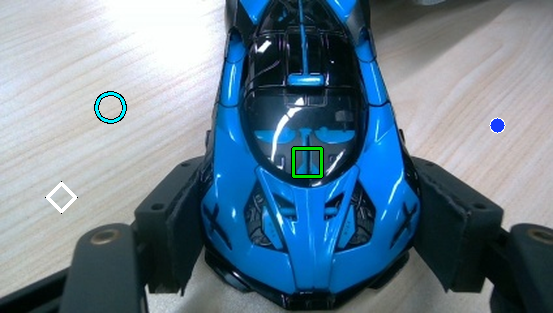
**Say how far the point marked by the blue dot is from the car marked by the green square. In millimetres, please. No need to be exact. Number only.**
104

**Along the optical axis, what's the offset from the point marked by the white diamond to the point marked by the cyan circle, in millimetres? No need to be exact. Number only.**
23

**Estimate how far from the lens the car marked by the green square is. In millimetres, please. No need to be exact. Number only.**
80

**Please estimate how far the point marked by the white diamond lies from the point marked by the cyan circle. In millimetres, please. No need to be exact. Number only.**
45

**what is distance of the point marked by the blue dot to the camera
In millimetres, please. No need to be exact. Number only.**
127

